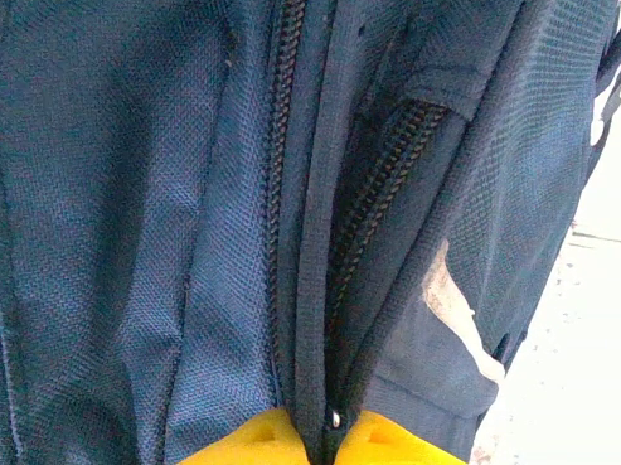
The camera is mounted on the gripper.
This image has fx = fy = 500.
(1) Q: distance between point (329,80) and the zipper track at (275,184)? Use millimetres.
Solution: 19 mm
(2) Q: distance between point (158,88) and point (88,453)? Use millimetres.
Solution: 87 mm
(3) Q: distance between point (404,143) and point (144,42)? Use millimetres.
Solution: 67 mm
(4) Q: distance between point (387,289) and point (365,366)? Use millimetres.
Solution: 13 mm
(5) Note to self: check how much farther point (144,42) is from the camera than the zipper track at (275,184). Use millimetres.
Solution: 31 mm
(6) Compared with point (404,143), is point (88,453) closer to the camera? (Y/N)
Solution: N
